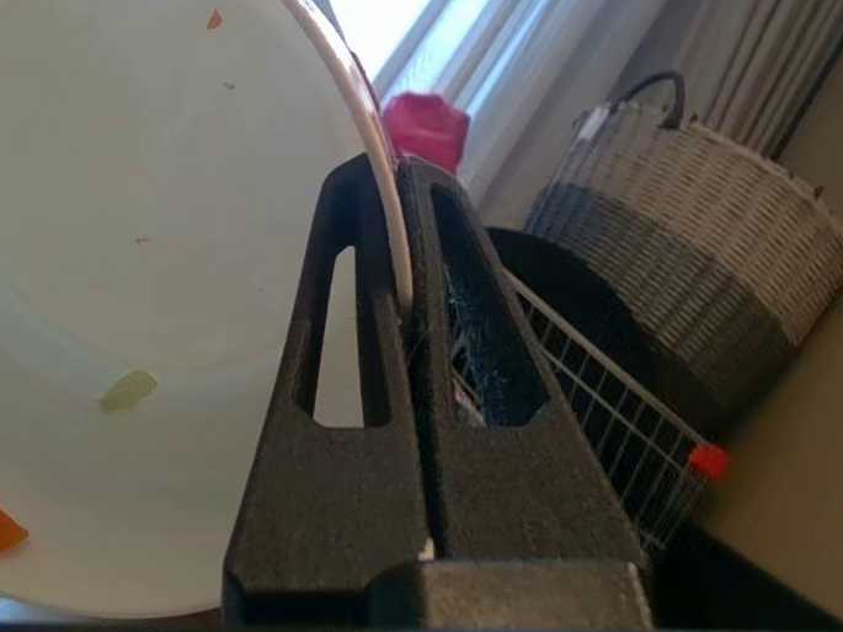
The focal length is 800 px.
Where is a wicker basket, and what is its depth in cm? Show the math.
Location: (688, 219)
Edge pixels: (581, 124), (795, 353)
Size in pixels = √((795 - 581)² + (353 - 124)²) = 313 px
Physical size ≈ 38.4 cm
Depth = focal length × physical size / size in pixels = 800 × 38.4 / 313 = 98.1 cm
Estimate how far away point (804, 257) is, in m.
0.94
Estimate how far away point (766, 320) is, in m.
0.93
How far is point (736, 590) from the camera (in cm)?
85.5
